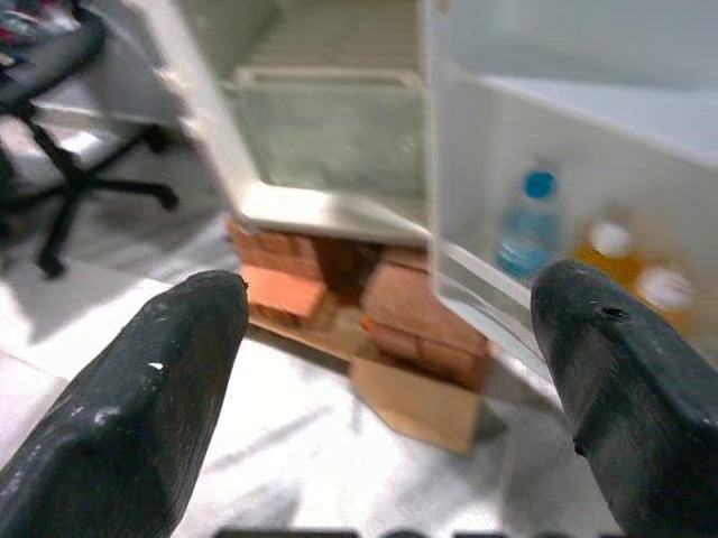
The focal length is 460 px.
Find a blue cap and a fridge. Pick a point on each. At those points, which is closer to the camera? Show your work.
Blue cap: at (540, 179), depth ≈ 44.4 cm
Fridge: at (489, 84), depth ≈ 38.3 cm
Compare the depths: 38.3 < 44.4
Closer to the camera: fridge
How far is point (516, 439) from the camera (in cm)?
78.0
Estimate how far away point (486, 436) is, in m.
0.79
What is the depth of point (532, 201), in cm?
46.5
